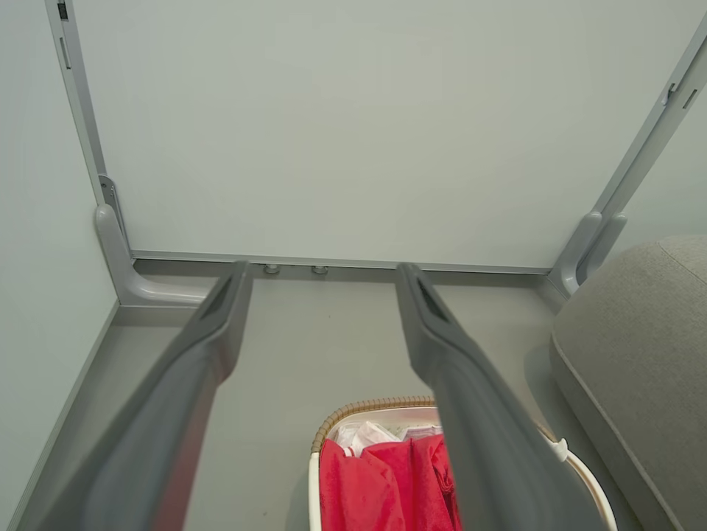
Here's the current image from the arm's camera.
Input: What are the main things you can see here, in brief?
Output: Gripper fingers, white panels, basket with red fabric, grey upholstered seat, grey floor
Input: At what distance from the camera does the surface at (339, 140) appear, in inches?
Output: Estimated at 24.0 inches.
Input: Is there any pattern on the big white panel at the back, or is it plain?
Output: The white panel is plain, with no pattern on it.
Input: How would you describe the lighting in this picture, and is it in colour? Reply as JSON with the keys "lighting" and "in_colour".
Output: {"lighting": "soft and even", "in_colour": true}
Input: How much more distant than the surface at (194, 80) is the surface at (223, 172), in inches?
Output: by 3.9 inches
